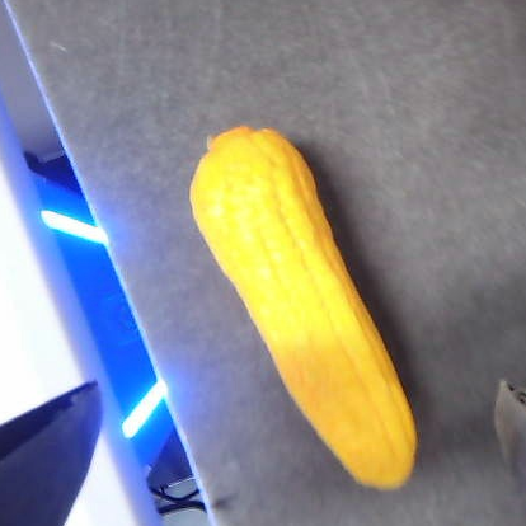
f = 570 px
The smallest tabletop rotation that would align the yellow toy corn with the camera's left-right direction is 64°.
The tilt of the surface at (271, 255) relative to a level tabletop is 5°.
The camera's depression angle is 83°.
